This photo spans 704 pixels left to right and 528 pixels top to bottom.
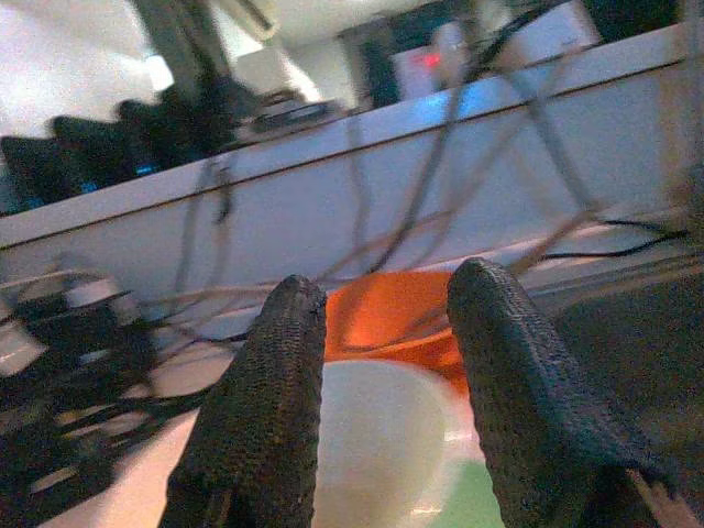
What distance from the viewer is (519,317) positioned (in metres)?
0.07

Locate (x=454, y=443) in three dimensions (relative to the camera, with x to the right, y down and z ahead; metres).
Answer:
(0.043, 0.075, 0.188)

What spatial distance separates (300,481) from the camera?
0.07 metres

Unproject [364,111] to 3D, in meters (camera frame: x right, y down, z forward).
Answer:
(0.014, -0.180, 0.518)

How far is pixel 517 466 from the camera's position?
6.5cm

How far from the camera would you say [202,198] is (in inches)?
21.64

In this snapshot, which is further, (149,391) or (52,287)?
(52,287)

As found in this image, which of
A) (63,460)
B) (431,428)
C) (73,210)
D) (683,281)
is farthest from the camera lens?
(73,210)

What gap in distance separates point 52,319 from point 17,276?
0.17 meters

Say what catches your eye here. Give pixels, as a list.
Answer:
- white bowl (378,441)

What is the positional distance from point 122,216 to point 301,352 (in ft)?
1.91

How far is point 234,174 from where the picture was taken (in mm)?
534

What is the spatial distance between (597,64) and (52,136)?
0.68 metres

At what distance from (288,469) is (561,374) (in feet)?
0.13

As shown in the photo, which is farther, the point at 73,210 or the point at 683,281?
the point at 73,210

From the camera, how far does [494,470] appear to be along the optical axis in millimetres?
74

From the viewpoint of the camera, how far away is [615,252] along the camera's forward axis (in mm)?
524

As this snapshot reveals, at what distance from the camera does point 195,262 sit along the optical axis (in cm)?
57.9
